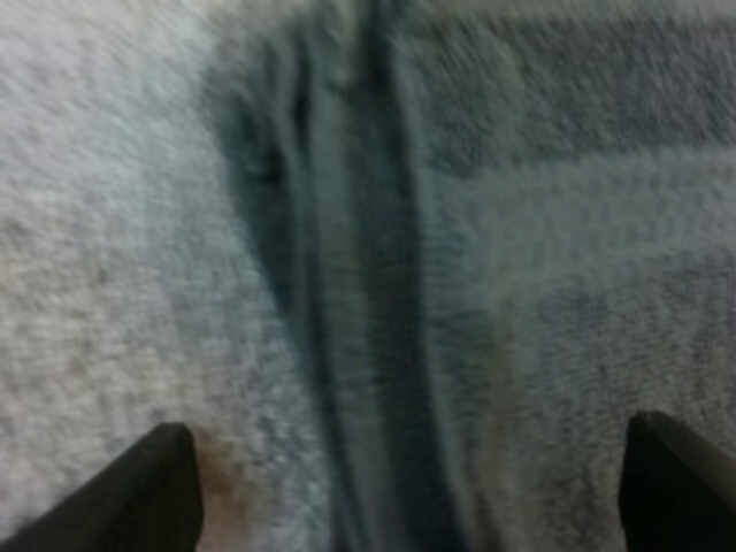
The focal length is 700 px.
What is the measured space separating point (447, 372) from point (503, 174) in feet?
0.128

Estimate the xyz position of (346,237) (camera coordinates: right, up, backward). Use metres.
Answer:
(-0.006, 0.008, -0.115)

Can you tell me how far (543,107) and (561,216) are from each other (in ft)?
0.072

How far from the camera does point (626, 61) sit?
0.154m

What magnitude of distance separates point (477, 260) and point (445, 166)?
0.018m

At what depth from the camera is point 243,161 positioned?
10.9 cm

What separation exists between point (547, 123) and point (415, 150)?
0.035m

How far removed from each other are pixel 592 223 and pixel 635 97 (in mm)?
34

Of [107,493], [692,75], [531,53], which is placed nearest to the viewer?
[107,493]

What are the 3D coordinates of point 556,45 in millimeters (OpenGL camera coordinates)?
(35, 49, -142)

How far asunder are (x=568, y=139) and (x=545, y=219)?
0.018 meters

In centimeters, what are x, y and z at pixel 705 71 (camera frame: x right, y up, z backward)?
(7.8, 5.3, -17.1)

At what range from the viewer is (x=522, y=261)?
0.133 m

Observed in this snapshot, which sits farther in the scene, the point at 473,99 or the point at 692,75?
the point at 692,75

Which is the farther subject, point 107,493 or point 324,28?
point 324,28

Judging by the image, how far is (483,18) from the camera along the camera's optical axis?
0.432 feet

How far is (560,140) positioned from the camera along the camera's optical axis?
0.140 metres

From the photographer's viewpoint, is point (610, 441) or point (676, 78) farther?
point (676, 78)

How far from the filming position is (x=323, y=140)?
0.368 feet

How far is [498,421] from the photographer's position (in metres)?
0.117

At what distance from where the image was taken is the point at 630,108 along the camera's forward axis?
15.4 cm

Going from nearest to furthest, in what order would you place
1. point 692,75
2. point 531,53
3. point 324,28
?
point 324,28 < point 531,53 < point 692,75

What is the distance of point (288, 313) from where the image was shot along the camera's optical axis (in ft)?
0.374
